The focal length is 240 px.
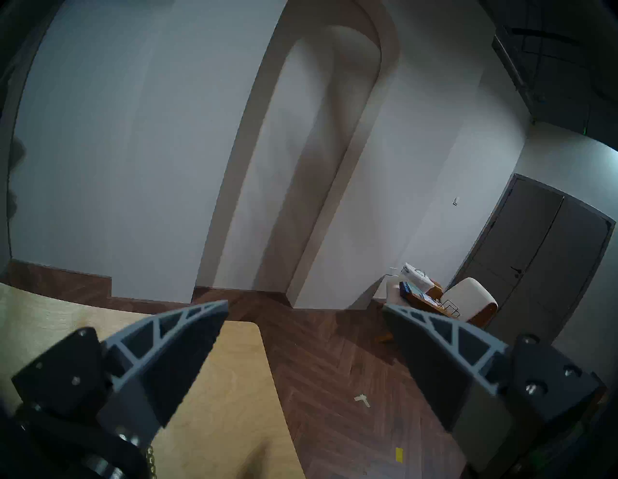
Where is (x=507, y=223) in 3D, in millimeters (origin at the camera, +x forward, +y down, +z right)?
(2537, -190, 2457)

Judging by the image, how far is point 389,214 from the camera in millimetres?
1853

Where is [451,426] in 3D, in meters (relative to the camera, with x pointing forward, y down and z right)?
(0.061, 0.059, 0.046)

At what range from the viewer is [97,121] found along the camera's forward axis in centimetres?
99.9

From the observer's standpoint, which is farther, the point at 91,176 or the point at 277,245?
the point at 277,245

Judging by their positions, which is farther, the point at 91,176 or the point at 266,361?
the point at 91,176

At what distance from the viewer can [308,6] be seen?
1151mm

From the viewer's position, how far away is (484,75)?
73.03 inches

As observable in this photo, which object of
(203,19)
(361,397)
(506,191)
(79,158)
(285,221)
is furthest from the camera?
(506,191)

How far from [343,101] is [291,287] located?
4.793 ft

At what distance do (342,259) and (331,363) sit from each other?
762mm

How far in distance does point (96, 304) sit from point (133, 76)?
1.25 m

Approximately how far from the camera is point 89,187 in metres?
1.11

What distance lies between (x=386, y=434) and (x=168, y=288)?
1.53m

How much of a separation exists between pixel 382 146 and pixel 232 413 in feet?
5.41

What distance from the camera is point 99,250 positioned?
1.26 metres

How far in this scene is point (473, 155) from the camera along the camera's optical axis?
7.304 feet

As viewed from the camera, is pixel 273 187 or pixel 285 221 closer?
pixel 273 187

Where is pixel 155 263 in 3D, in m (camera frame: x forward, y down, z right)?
(1.310, 0.142, -0.882)

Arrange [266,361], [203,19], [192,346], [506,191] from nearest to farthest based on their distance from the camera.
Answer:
[192,346], [266,361], [203,19], [506,191]

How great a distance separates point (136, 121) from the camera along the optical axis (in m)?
0.97

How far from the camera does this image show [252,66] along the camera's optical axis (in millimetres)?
1060

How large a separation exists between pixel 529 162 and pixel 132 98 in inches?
159.68
